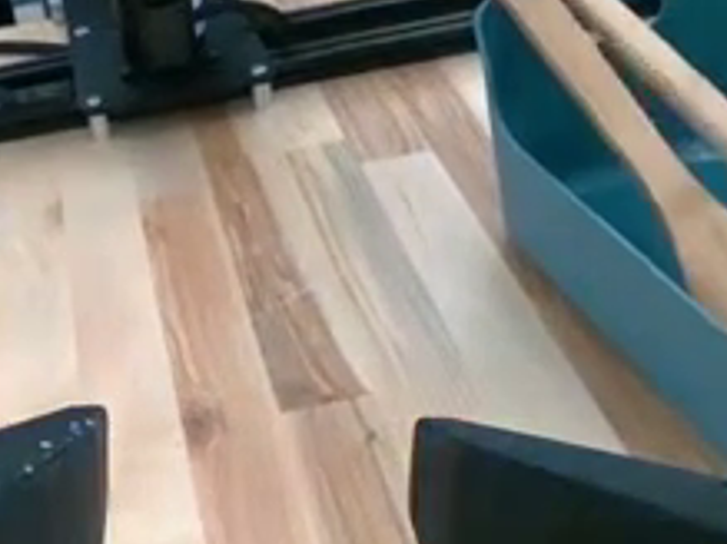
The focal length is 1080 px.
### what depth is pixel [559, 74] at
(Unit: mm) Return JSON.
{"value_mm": 487}

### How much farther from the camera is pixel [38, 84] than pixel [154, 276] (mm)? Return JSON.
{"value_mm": 149}

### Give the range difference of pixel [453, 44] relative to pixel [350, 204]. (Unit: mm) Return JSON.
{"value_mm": 134}

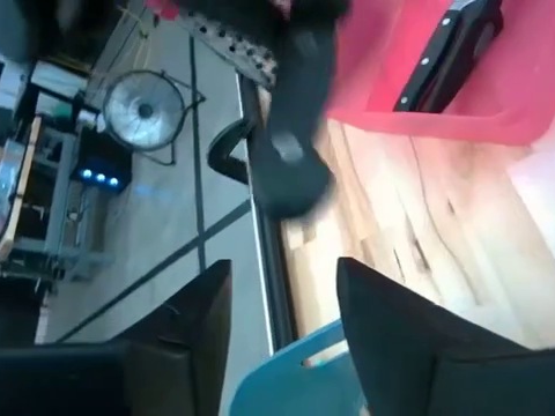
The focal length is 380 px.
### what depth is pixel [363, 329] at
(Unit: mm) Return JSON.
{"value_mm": 88}

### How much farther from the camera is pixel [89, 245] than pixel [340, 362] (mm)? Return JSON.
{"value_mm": 3184}

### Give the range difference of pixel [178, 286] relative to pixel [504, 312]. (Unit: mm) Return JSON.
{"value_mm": 2049}

